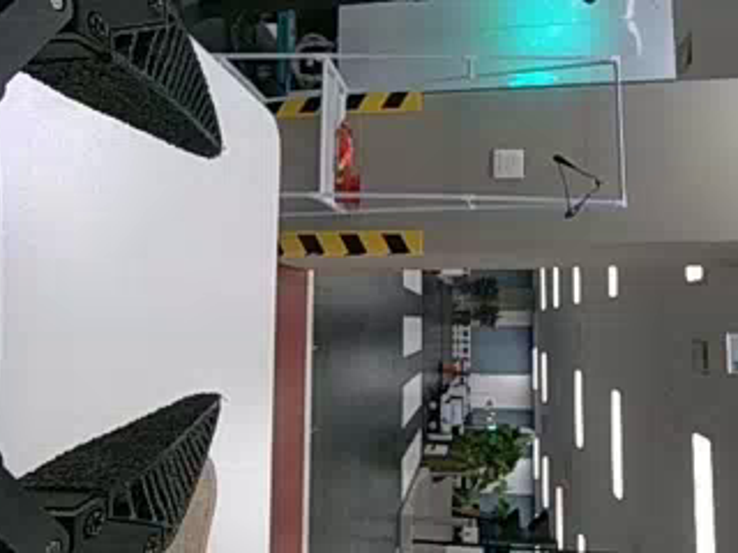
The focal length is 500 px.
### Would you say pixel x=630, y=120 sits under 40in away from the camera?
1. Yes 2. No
2. No

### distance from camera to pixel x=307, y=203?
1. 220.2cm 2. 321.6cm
1. 220.2cm

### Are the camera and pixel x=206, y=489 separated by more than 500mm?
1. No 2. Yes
1. No

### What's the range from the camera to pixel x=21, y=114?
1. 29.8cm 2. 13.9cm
1. 29.8cm

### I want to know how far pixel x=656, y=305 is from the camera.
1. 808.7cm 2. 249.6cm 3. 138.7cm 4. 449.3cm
4. 449.3cm

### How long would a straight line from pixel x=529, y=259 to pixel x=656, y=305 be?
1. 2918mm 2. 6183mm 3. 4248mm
1. 2918mm

